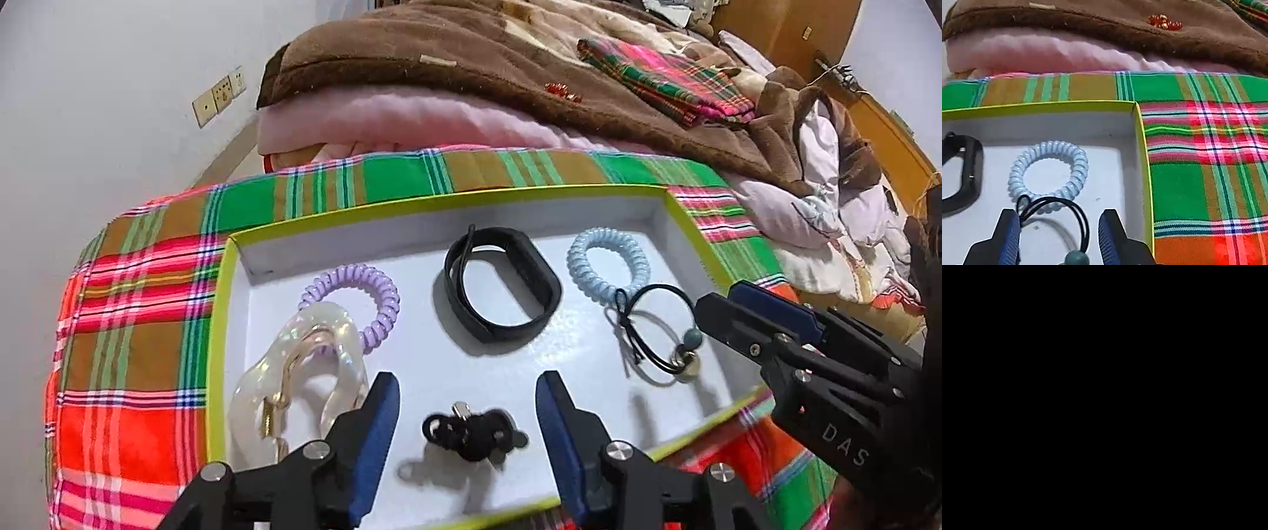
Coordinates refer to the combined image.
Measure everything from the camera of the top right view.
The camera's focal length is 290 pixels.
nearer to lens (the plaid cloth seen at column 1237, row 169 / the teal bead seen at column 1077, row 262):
the teal bead
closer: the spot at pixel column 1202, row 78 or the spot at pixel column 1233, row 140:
the spot at pixel column 1233, row 140
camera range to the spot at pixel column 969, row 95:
0.27 m
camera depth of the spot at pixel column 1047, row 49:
0.38 m
